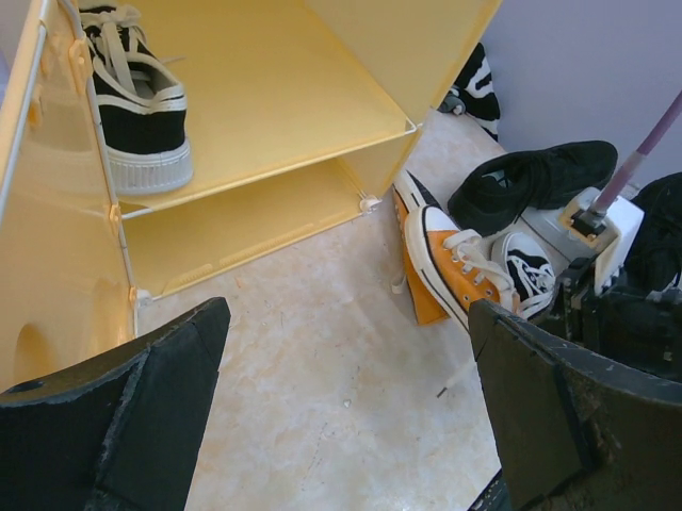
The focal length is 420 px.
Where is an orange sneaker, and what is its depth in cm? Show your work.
Pixel: (460, 277)
Opposite edges: (427, 289), (479, 249)
Apparent size = sqrt((479 - 427)^2 + (289 - 249)^2) = 66 px
Physical size: about 8.0 cm
Depth = focal length * physical size / apparent size = 420 * 8.0 / 66 = 50.9 cm
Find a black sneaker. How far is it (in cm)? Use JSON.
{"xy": [546, 178], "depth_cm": 61.5}
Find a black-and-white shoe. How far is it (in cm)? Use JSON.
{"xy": [517, 252], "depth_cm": 62.1}
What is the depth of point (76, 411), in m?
0.07
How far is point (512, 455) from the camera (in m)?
0.11
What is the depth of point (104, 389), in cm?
7.9
